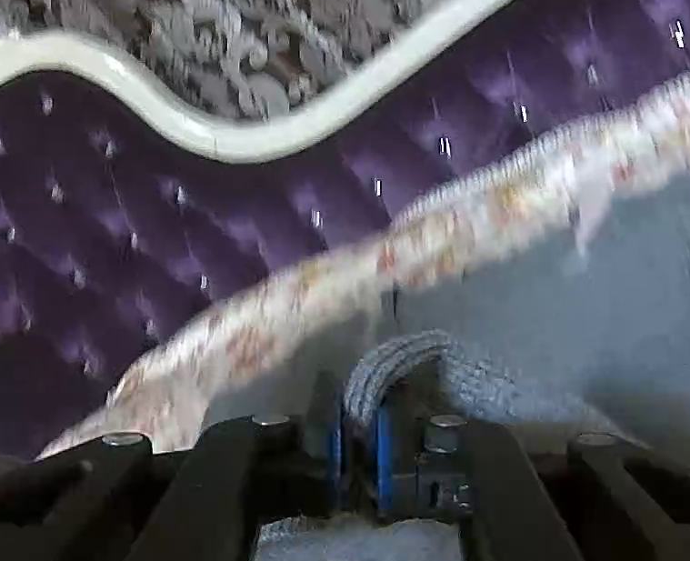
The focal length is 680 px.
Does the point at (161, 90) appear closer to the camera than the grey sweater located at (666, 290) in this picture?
No.

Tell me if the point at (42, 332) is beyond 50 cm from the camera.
Yes.

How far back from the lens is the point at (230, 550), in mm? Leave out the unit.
67

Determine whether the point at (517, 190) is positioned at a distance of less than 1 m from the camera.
Yes.

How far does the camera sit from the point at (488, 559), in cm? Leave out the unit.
6.5

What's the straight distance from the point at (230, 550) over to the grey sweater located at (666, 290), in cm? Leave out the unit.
33.4

